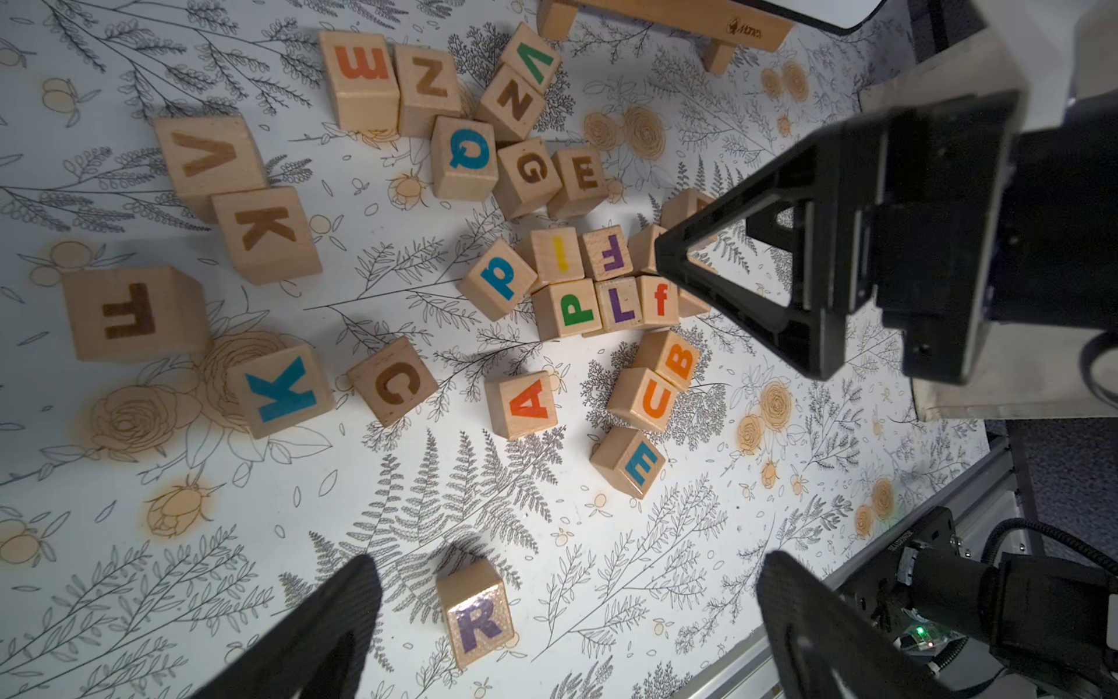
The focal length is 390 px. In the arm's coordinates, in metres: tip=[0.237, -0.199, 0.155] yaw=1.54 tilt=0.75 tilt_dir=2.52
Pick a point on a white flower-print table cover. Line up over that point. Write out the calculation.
White flower-print table cover: at (176, 528)
Spot straight below the gripper: (449, 476)
Gap right in the picture ≈ -0.114 m
Gap up in the picture ≈ -0.012 m
Picture right, in the arm's axes = (cos(yaw), sin(yaw)) = (cos(1.54), sin(1.54)) = (0.031, 1.000)
Picture up, in the arm's axes = (-sin(yaw), cos(yaw)) = (-1.000, 0.031)
Move = gap right * picture right + gap up * picture up = -0.114 * (0.031, 1.000) + (-0.012) * (-1.000, 0.031) = (0.008, -0.114) m
Goal = tip + move = (0.237, -0.199) + (0.008, -0.114) = (0.245, -0.313) m
Length of the move = sqrt(0.008^2 + (-0.114)^2) = 0.114 m
Lined up before moving (within 0.02 m)? 0.114 >= 0.02, so no
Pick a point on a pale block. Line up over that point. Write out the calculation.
Pale block: at (393, 382)
Spot straight below the gripper: (449, 476)
Gap right in the picture ≈ -0.033 m
Gap up in the picture ≈ 0.047 m
Picture right, in the arm's axes = (cos(yaw), sin(yaw)) = (cos(1.54), sin(1.54)) = (0.031, 1.000)
Picture up, in the arm's axes = (-sin(yaw), cos(yaw)) = (-1.000, 0.031)
Move = gap right * picture right + gap up * picture up = -0.033 * (0.031, 1.000) + 0.047 * (-1.000, 0.031) = (-0.048, -0.032) m
Goal = tip + move = (0.237, -0.199) + (-0.048, -0.032) = (0.189, -0.231) m
Length of the move = sqrt((-0.048)^2 + (-0.032)^2) = 0.058 m
Lined up before moving (within 0.02 m)? 0.058 >= 0.02, so no
